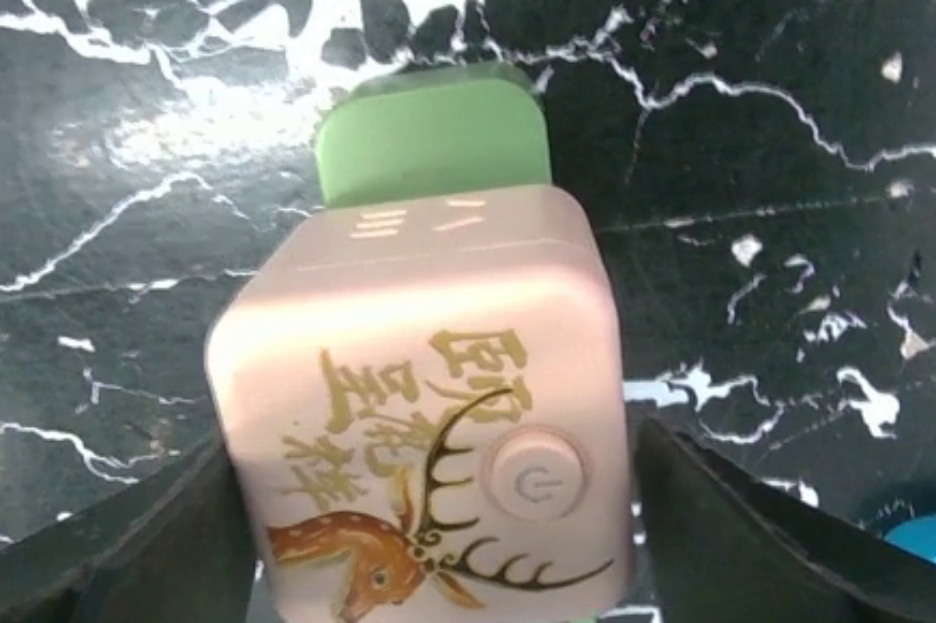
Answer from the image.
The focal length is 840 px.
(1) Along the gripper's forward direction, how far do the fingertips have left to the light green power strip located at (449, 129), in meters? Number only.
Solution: 0.048
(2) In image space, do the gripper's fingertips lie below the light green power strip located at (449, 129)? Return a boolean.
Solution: True
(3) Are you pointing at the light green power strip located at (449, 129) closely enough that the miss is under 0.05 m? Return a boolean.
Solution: True
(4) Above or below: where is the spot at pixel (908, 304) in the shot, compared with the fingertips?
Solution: Above
